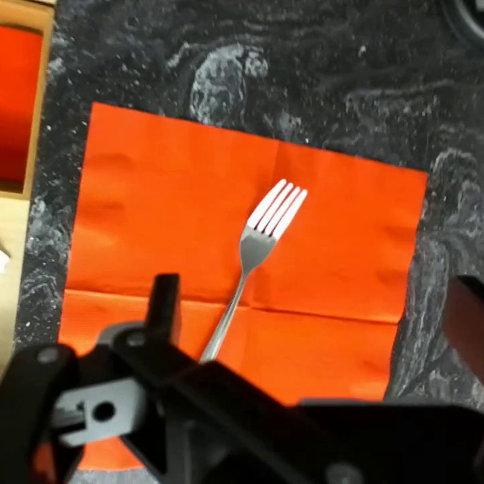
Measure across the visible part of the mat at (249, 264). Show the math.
Real span ≈ 25.3 cm
Opposite edges: (73, 228), (405, 297)
Apparent span = √((405 - 73)² + (297 - 228)²) = 339 px
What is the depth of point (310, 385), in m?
0.371
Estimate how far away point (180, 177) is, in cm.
33.1
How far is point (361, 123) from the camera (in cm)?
36.3
